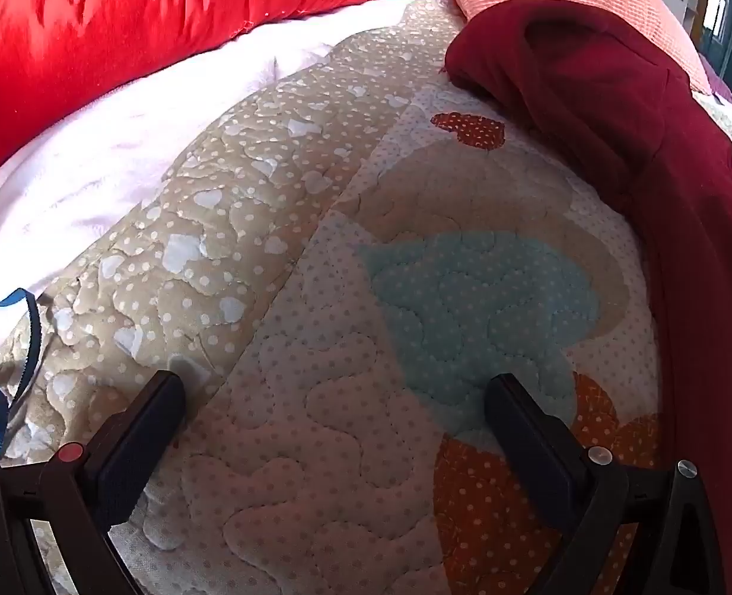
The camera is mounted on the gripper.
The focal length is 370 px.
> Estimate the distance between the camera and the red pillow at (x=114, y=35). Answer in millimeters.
Approximately 182 millimetres.
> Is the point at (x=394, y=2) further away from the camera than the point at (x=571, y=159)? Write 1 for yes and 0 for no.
1
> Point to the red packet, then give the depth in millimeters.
I don't see a red packet.
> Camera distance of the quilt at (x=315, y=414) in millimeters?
Approximately 102 millimetres.
